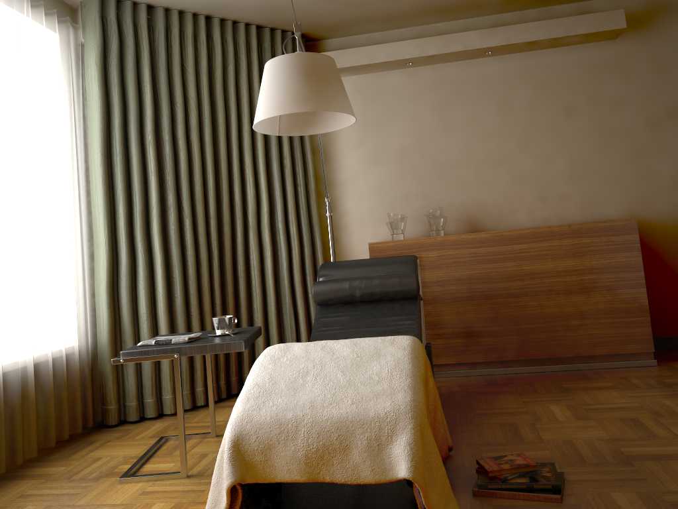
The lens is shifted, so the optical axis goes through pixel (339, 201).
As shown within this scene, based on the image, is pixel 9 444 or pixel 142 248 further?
pixel 142 248

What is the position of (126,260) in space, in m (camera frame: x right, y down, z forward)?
(-1.22, 0.33, 3.34)

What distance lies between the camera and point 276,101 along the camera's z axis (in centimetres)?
237

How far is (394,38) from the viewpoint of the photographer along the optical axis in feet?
14.4

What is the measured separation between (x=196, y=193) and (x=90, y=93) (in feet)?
2.77

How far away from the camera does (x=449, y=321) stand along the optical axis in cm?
374

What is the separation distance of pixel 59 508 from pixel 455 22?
12.4ft

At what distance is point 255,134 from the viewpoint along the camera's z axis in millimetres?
3999

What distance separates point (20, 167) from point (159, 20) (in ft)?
4.39

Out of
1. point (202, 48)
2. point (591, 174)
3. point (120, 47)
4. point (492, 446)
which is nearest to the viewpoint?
point (492, 446)

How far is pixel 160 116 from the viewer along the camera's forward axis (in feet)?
11.8

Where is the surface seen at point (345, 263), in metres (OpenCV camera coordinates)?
(0.04, 0.35, 3.35)

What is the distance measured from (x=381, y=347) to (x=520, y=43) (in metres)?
2.75

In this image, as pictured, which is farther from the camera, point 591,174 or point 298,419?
point 591,174

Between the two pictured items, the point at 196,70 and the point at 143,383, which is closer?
the point at 143,383

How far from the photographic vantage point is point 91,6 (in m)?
3.40

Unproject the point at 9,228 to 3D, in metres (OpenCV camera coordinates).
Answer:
(-1.52, 0.12, 2.69)

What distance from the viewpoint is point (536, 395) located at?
3.12m

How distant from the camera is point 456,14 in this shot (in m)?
4.21

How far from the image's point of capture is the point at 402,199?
429cm

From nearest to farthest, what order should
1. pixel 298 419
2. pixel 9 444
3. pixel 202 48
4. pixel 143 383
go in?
pixel 298 419 < pixel 9 444 < pixel 143 383 < pixel 202 48

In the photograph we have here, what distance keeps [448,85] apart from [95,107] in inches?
95.1

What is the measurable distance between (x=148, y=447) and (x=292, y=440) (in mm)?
1394
